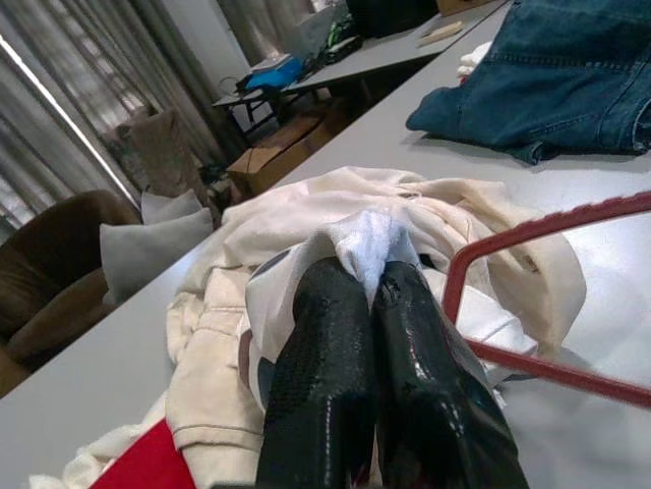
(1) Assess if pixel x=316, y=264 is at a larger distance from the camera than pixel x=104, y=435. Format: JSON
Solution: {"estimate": false}
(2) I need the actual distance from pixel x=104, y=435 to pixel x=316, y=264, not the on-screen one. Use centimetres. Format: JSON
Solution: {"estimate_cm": 47.7}
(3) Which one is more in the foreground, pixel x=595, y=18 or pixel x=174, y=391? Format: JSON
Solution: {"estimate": "pixel x=174, y=391"}
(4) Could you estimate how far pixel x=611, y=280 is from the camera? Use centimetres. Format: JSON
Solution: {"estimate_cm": 31.8}
